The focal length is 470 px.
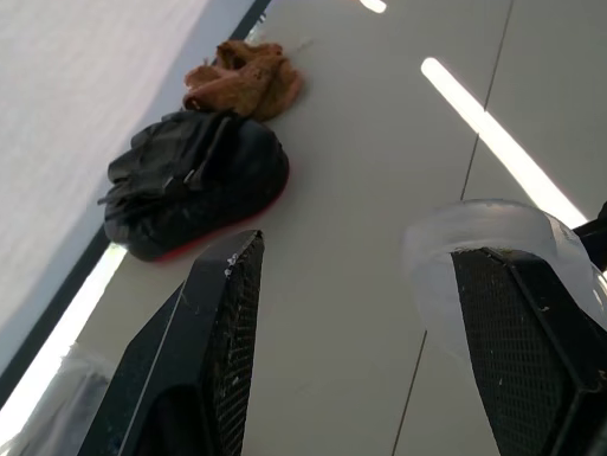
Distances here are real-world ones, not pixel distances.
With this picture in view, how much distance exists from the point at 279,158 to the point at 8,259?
432 mm

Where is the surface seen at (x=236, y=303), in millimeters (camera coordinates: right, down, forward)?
(-11, 12, 78)

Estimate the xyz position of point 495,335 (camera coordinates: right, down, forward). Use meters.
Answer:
(0.034, 0.019, 0.083)

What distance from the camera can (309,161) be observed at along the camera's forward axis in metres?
0.512

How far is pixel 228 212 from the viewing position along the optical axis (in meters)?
0.480

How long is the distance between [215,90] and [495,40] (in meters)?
0.314

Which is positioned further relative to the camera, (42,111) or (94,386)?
(42,111)

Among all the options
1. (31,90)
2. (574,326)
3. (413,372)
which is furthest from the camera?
(31,90)

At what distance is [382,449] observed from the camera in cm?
32.0

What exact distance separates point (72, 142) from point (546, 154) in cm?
64.1

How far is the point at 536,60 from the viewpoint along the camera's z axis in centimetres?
43.5

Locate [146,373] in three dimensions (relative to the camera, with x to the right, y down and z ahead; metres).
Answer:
(-0.021, 0.019, 0.063)

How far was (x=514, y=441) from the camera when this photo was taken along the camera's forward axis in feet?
0.249

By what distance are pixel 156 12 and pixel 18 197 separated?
38.5 cm

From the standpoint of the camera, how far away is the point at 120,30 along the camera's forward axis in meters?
0.743

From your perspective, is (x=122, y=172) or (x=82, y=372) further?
(x=122, y=172)

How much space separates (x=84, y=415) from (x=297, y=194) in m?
0.275

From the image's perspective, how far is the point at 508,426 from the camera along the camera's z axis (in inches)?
3.09

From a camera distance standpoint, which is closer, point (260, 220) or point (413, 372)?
point (413, 372)

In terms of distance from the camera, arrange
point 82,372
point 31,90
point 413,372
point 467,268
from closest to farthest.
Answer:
point 467,268, point 413,372, point 82,372, point 31,90

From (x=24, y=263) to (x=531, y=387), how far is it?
740 millimetres

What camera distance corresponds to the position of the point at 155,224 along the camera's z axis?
1.607 feet

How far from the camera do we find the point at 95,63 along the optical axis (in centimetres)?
71.7
